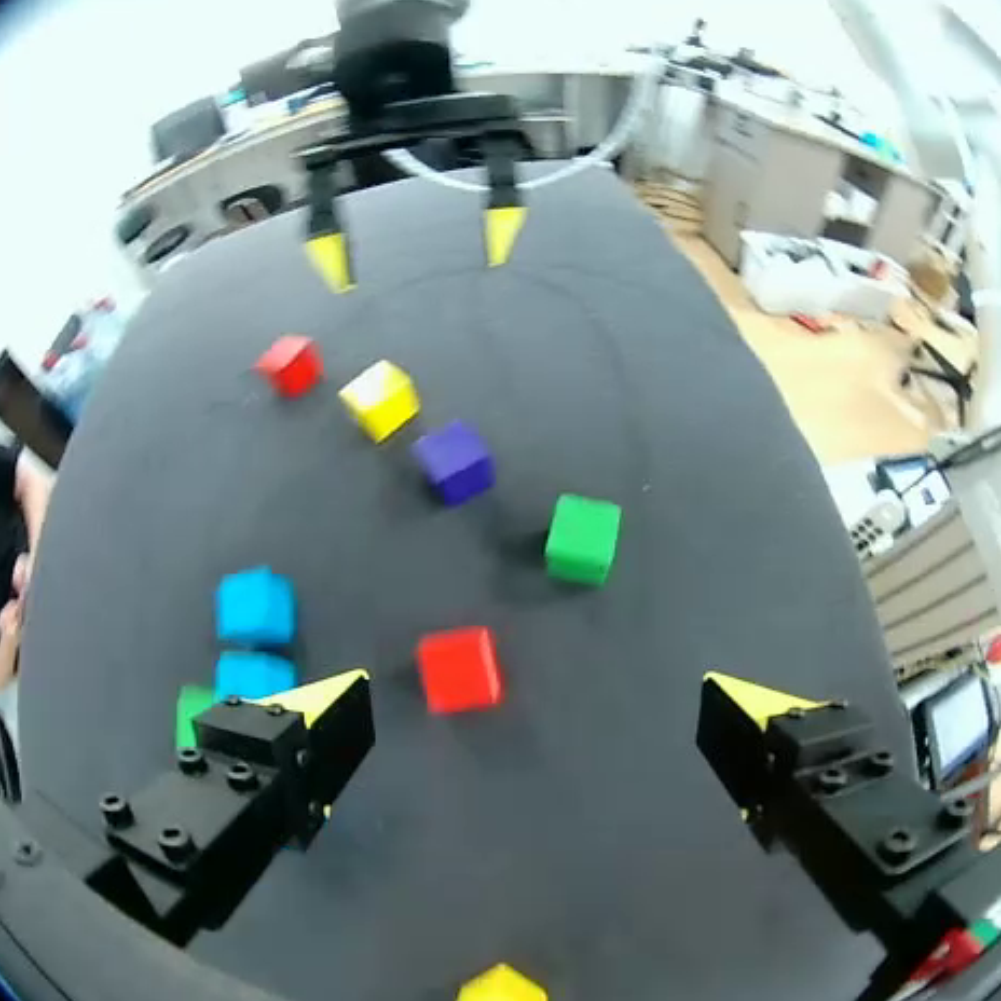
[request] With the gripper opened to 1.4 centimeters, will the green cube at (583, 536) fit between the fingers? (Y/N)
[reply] N
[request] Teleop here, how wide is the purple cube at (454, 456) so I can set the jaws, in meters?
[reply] 0.033 meters
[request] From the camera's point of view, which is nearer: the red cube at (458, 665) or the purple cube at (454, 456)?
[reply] The red cube
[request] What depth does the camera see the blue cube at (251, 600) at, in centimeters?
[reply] 19.4 centimeters
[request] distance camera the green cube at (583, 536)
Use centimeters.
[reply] 20.6 centimeters
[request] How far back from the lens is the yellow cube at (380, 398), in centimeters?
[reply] 24.9 centimeters
